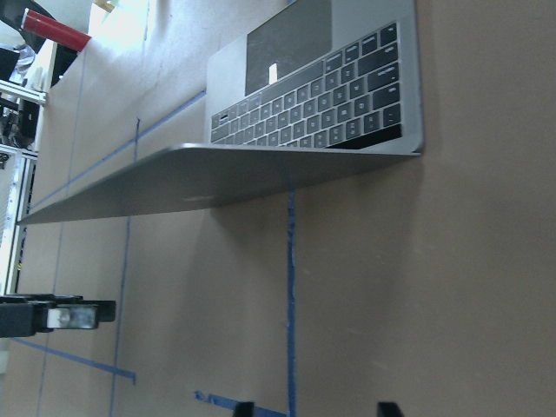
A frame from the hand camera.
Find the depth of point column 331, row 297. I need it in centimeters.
Approx. 36.3 cm
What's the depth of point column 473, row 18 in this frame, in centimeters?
Approx. 30.8 cm
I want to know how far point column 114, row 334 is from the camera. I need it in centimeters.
Approx. 68.2 cm
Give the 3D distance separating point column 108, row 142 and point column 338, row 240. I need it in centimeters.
Approx. 65.0 cm
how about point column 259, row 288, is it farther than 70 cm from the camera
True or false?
False
